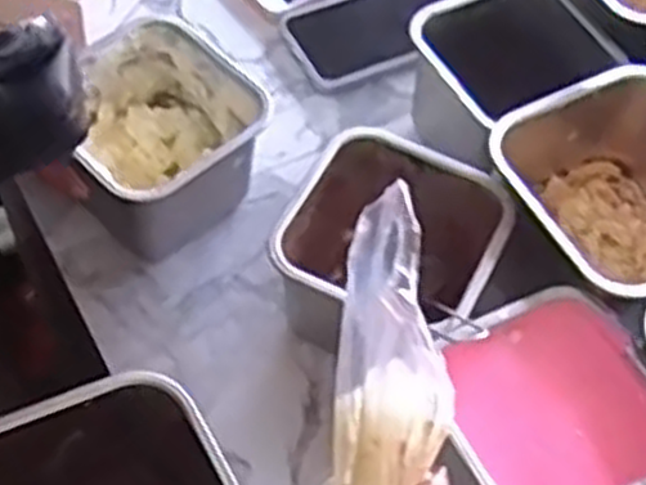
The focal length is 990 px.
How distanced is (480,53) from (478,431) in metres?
0.284

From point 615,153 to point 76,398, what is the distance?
400 mm

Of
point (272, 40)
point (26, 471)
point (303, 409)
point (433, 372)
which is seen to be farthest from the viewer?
point (272, 40)

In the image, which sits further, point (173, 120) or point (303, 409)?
point (173, 120)

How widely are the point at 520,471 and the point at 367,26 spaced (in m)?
0.397

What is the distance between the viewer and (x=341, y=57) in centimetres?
75.5

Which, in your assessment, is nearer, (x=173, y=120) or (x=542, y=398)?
(x=542, y=398)

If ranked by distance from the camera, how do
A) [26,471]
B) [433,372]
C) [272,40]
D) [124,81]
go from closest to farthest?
[433,372] < [26,471] < [124,81] < [272,40]

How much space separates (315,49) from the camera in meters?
0.761

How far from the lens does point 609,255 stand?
63.6 centimetres

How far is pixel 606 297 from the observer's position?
0.536m

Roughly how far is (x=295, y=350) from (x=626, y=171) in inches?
10.13

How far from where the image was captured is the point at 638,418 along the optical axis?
0.511 metres

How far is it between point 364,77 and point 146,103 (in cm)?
16.7

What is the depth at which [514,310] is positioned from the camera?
21.35 inches

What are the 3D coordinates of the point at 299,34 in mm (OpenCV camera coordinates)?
(-18, -159, 770)

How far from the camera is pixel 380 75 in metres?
0.748

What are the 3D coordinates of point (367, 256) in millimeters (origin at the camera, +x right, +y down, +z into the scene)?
(21, 7, 475)

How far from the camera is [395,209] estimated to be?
465 millimetres

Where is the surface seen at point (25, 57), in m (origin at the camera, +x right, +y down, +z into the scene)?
(-0.145, -0.090, 0.489)

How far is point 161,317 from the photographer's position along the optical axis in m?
0.628

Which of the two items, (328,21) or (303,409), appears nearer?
(303,409)

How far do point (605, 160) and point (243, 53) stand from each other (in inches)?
11.06
